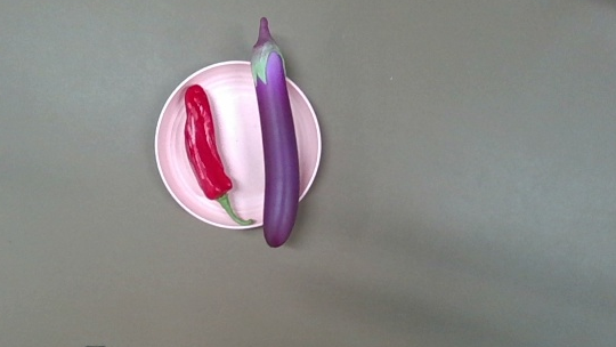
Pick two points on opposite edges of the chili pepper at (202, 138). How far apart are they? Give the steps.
Real size ≈ 15.6 cm
Edges: (185, 92), (231, 217)
Size in the image = sqrt((231 - 185)^2 + (217 - 92)^2) = 133 px
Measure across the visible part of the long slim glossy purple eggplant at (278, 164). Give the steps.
Real size ≈ 24.4 cm
Edges: (268, 27), (284, 242)
Size in the image = sqrt((284 - 268)^2 + (242 - 27)^2) = 216 px
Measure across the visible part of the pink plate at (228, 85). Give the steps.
Real size ≈ 18.7 cm
Edges: (200, 70), (216, 225)
Size in the image = sqrt((216 - 200)^2 + (225 - 70)^2) = 156 px
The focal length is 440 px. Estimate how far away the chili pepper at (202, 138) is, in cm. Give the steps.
Depth = focal length * real size / size in the image = 440 * 15.6 / 133 = 51.6 cm
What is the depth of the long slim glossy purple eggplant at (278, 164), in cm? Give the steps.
Depth = focal length * real size / size in the image = 440 * 24.4 / 216 = 49.7 cm
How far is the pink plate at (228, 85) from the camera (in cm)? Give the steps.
Depth = focal length * real size / size in the image = 440 * 18.7 / 156 = 52.7 cm
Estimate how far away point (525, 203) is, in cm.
54.4
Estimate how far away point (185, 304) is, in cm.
57.8
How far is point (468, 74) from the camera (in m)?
0.530
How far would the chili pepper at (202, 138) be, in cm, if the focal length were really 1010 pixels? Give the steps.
Depth = focal length * real size / size in the image = 1010 * 15.6 / 133 = 118.5 cm
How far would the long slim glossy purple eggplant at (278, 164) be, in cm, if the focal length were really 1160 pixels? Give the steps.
Depth = focal length * real size / size in the image = 1160 * 24.4 / 216 = 131.0 cm
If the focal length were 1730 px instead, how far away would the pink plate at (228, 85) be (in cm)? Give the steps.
Depth = focal length * real size / size in the image = 1730 * 18.7 / 156 = 207.4 cm
